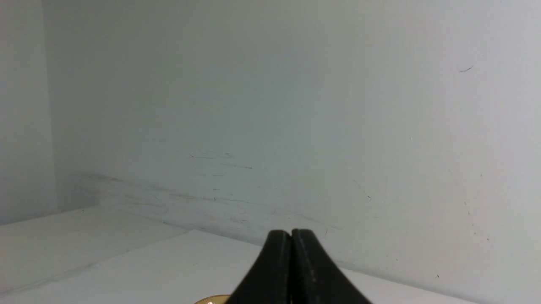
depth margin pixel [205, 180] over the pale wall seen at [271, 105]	15.1 centimeters.
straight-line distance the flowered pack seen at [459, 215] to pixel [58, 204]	Can't see any flowered pack.
